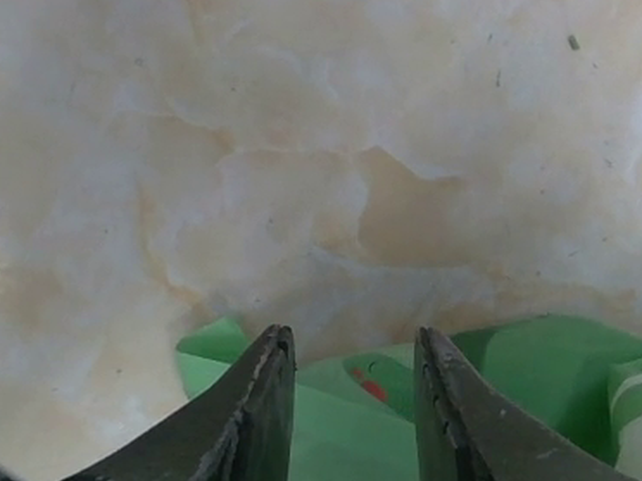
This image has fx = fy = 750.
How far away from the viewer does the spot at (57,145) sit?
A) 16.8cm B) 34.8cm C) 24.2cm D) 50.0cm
A
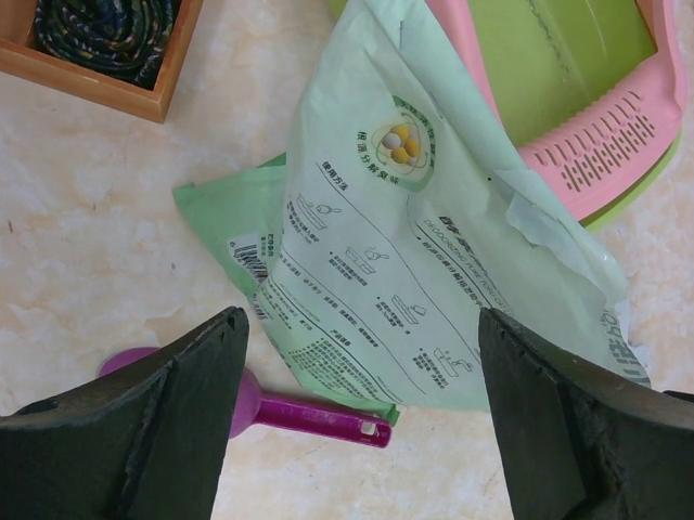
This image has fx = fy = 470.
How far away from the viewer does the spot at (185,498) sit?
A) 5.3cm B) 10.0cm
B
